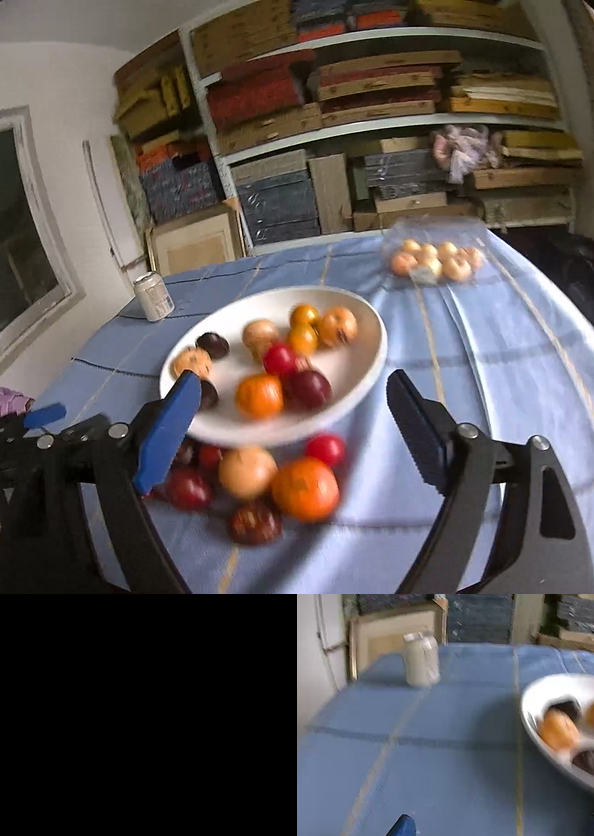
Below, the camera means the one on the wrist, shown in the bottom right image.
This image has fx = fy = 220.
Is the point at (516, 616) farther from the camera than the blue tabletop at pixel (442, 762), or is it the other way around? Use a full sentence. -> From the camera's viewpoint, the farther of the point at (516, 616) and the blue tabletop at pixel (442, 762) is the point at (516, 616).
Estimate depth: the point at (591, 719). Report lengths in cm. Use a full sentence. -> The point at (591, 719) is at a depth of 24.7 centimetres.
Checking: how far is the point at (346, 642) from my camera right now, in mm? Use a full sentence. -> Relative to the camera, the point at (346, 642) sits at a depth of 1402 millimetres.
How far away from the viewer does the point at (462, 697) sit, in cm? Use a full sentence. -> The depth of the point at (462, 697) is 35.8 centimetres.
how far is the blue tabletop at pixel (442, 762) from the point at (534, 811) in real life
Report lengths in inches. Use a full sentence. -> Going straight from the point at (534, 811) to the blue tabletop at pixel (442, 762) covers 4.4 inches.
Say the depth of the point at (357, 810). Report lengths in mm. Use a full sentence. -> The point at (357, 810) appears at a camera distance of 199 millimetres.
